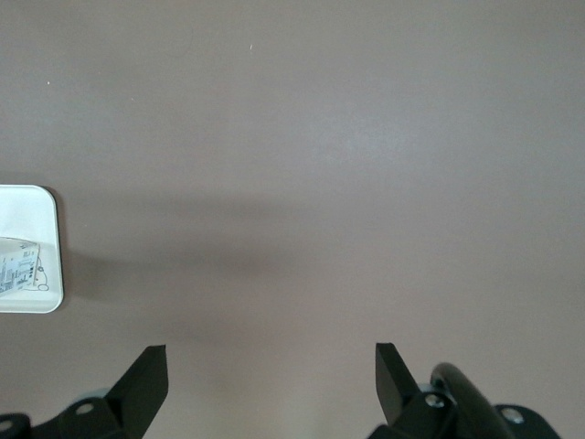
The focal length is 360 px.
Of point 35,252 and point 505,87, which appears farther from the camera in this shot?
point 35,252

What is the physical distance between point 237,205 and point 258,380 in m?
0.315

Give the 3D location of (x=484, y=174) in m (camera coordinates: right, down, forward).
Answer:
(0.303, -0.074, 0.560)

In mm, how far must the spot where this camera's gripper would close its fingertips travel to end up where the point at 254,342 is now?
482

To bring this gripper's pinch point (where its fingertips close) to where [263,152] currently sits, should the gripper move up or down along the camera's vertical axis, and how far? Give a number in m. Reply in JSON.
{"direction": "up", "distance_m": 0.169}

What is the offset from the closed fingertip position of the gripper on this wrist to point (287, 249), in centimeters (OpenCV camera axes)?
(-0.1, -1.3, 42.4)

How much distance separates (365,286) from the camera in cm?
59.6

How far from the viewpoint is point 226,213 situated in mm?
581

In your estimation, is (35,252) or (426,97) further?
(35,252)

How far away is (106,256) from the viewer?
1.961ft

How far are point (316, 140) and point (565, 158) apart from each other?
394 mm

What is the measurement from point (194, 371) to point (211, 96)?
1.553 ft

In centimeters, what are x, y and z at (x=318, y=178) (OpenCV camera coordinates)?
(3.8, -6.7, 56.8)

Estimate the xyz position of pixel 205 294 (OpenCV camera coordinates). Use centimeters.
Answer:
(-15.3, 12.5, 60.4)

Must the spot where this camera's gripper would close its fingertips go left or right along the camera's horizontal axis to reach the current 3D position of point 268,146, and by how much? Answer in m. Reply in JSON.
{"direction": "left", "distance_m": 0.031}

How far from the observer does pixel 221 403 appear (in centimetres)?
63.9

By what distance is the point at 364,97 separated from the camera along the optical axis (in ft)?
1.788

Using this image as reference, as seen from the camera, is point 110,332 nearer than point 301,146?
No

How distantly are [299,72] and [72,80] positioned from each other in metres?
0.357

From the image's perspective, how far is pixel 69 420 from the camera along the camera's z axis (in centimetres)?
9.9

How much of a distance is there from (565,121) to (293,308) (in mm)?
524

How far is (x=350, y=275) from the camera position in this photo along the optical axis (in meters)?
0.593

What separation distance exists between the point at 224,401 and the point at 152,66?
1.909 ft

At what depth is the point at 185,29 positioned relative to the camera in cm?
53.5

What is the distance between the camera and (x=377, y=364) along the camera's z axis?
0.474 feet
